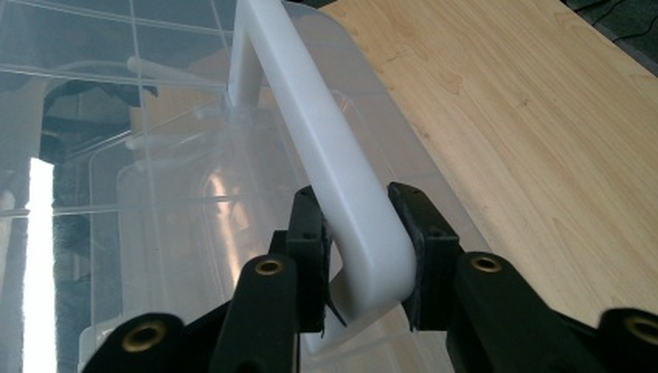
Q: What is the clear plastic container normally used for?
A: Storing things
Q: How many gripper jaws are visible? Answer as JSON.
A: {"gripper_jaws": 2}
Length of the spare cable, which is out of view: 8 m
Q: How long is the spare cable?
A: The spare cable is 8 m long.
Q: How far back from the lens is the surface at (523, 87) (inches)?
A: 15.1 inches
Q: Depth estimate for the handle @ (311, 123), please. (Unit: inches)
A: 3.8 inches
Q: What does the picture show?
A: A black two-jaw gripper is closed around a white handle on a clear plastic container, with a light wood-grain surface beside it.
